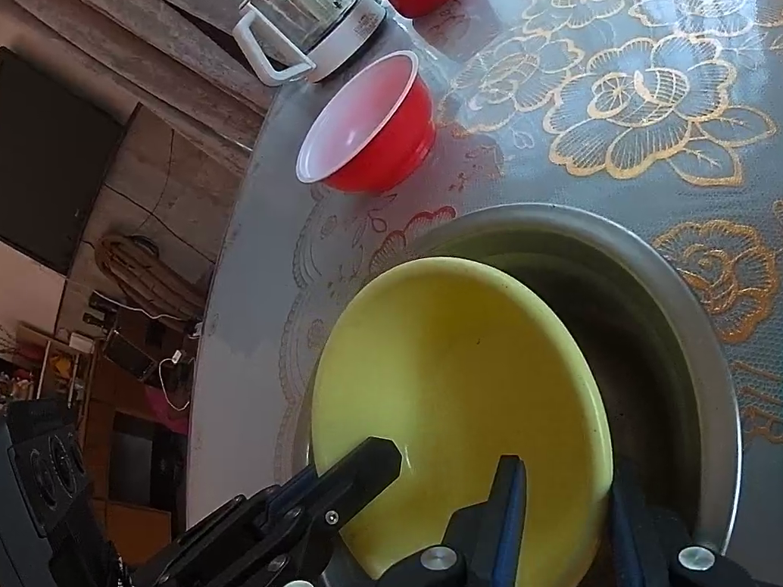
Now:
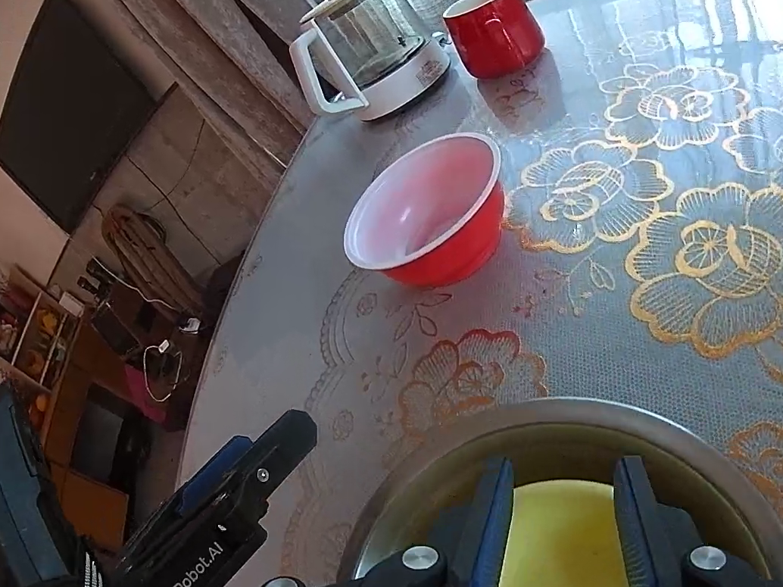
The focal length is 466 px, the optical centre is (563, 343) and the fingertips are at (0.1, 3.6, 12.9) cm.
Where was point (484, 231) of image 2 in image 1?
[414, 126]
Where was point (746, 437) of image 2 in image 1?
[667, 240]
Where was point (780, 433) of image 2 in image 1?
[702, 230]
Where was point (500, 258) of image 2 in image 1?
[437, 152]
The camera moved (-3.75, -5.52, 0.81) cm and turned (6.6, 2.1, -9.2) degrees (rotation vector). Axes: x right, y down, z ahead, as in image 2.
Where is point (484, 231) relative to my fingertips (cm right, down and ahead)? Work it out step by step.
Same point in image 1: (414, 126)
Lens distortion: too large to triangulate
Estimated depth ≈ 26.1 cm
Right of the camera ≈ -4.6 cm
Down from the camera ≈ -6.5 cm
From the fingertips = (right, down, depth) - fingertips = (-4.6, -6.5, 26.1) - (0.1, 3.6, 12.9) = (-4.7, -10.1, 13.2) cm
If I closed now, would that point be between the fingertips? no
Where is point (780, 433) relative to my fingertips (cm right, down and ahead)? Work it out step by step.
Same point in image 1: (702, 230)
Lens distortion: too large to triangulate
Estimated depth ≈ 18.3 cm
Right of the camera ≈ 9.4 cm
Down from the camera ≈ 3.9 cm
From the fingertips = (right, down, depth) - fingertips = (9.4, 3.9, 18.3) - (0.1, 3.6, 12.9) = (9.3, 0.3, 5.4) cm
If I closed now, would that point be between the fingertips? no
